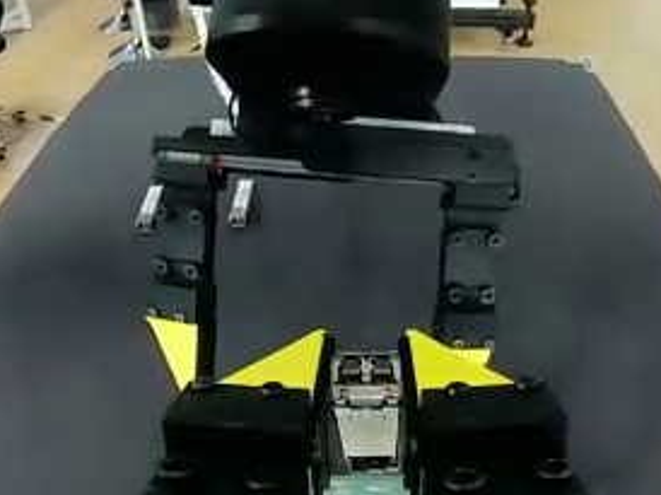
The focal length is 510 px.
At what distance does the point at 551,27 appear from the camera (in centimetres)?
236.0

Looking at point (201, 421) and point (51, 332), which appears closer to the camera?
point (201, 421)

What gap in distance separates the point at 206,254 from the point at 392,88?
9.7 centimetres

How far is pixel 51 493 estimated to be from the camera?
0.273m

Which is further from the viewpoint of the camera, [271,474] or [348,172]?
[348,172]

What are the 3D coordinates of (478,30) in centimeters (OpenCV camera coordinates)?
(72.9, -106.5, 228.1)

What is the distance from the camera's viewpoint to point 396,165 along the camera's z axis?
0.566 feet

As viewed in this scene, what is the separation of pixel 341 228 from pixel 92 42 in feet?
9.607

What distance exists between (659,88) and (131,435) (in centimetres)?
243.2

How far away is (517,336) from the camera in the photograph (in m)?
0.336

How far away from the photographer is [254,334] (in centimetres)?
35.9

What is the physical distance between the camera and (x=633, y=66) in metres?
2.042

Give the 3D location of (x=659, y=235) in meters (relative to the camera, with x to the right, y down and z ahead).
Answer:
(0.282, 0.001, 0.377)

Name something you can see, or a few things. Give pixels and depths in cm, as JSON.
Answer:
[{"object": "module", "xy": [363, 402], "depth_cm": 12.0}]

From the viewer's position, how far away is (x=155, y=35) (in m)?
2.241

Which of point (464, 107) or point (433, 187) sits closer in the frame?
point (433, 187)

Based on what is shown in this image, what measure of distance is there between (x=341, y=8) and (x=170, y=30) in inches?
99.33

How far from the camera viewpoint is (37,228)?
446 millimetres
